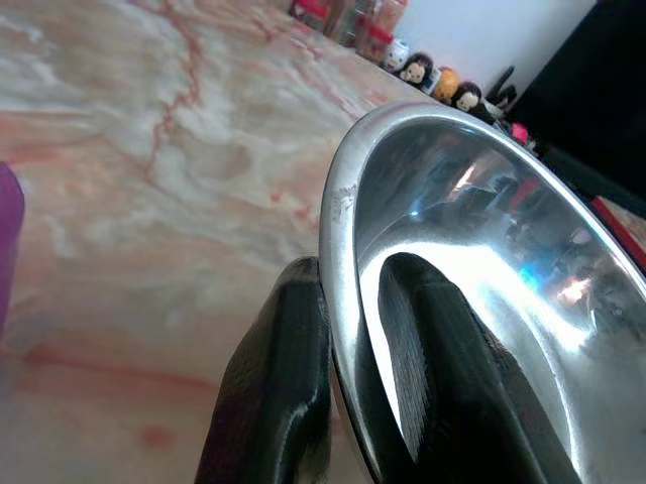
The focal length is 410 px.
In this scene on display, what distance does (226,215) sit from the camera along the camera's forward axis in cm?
28.2

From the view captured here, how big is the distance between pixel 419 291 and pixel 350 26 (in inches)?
57.21

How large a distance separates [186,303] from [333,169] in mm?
146

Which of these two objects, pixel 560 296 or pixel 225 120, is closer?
pixel 560 296

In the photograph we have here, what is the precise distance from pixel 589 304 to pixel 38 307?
0.238 meters

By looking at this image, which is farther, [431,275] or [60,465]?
[60,465]

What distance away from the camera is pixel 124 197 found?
0.822ft

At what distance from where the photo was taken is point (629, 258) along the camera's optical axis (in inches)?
6.67

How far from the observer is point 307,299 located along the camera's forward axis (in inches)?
2.78

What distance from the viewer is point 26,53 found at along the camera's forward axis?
310mm

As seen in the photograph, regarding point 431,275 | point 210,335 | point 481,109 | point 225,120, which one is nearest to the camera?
point 431,275

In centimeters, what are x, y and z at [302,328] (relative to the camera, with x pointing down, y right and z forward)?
(1.3, -0.4, 6.5)

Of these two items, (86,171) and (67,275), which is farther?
(86,171)

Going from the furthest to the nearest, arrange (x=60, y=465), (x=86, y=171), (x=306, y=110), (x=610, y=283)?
(x=306, y=110) → (x=86, y=171) → (x=610, y=283) → (x=60, y=465)

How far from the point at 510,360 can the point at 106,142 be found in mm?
292

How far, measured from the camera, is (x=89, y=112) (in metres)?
0.293

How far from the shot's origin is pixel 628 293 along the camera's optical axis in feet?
0.543

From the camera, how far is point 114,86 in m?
0.332

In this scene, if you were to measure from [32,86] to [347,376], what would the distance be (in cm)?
32.9

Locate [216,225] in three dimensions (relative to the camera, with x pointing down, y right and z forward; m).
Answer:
(-0.012, -0.072, 0.270)

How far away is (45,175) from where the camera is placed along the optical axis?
0.772ft

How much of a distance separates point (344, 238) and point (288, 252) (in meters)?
0.198

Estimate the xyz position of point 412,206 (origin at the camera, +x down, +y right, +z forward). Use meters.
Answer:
(-0.015, 0.033, 0.160)
